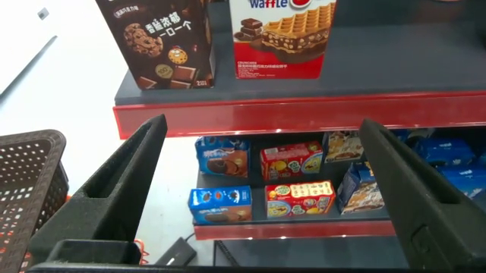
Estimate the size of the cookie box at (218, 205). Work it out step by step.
Real size ~ 12.6 cm
Endpoints: (189, 207), (250, 203)
Size in pixels = sqrt((250 - 189)**2 + (207 - 203)**2) = 61 px
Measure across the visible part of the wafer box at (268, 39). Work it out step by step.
Real size ~ 8.9 cm
Endpoints: (233, 39), (328, 39)
Size in pixels = 328 - 233 = 95 px
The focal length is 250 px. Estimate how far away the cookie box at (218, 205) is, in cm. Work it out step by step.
Depth = focal length * real size / size in pixels = 250 * 12.6 / 61 = 51.6 cm
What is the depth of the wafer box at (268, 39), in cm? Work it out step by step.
Depth = focal length * real size / size in pixels = 250 * 8.9 / 95 = 23.4 cm
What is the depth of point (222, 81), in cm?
26.8
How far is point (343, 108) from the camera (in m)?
0.26
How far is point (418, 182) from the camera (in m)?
0.09
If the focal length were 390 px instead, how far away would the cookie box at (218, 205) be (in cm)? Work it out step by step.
Depth = focal length * real size / size in pixels = 390 * 12.6 / 61 = 80.6 cm
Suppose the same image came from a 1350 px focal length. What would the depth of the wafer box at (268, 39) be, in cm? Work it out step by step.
Depth = focal length * real size / size in pixels = 1350 * 8.9 / 95 = 126.5 cm
